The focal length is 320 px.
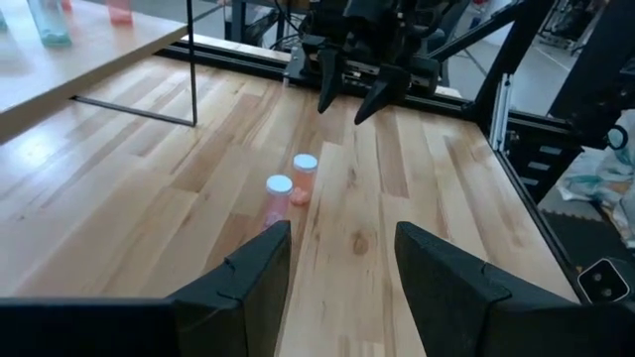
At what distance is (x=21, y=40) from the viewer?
283 millimetres

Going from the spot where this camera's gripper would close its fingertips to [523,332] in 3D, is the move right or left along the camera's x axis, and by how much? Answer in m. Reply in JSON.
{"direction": "right", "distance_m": 0.023}

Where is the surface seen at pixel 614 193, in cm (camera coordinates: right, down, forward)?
(202.7, 8.8, 218.2)

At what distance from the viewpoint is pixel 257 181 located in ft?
1.37

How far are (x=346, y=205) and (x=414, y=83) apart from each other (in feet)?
0.59

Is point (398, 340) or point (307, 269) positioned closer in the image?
point (398, 340)

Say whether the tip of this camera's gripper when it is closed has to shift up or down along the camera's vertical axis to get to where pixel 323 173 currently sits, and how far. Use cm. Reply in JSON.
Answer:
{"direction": "up", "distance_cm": 3.0}

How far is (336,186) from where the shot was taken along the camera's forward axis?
0.44 meters

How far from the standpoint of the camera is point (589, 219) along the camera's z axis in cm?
208.5

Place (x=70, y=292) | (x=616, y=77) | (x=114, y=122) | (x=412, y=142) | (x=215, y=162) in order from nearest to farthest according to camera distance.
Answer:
(x=70, y=292), (x=215, y=162), (x=114, y=122), (x=412, y=142), (x=616, y=77)

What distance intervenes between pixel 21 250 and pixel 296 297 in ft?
0.83

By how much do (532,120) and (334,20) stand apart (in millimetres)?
484

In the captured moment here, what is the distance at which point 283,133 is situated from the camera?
522 mm

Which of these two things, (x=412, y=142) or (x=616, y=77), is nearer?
(x=412, y=142)

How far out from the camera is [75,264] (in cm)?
28.6

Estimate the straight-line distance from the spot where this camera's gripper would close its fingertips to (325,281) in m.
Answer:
0.22

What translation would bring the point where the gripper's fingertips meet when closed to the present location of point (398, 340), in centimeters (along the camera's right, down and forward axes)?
(6.0, 12.2, 17.3)

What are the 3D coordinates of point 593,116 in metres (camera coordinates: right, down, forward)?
(0.576, -0.136, 0.667)

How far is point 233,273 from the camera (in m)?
0.07

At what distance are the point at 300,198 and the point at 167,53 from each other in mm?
508

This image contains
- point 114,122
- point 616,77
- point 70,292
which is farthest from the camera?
point 616,77

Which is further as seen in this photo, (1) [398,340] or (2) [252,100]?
(2) [252,100]

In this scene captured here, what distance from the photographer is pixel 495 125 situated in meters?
0.62

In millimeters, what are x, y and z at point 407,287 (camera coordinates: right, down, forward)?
(26, 31, 95)

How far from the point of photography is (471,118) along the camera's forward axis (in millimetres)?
688

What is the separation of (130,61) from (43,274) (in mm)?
208
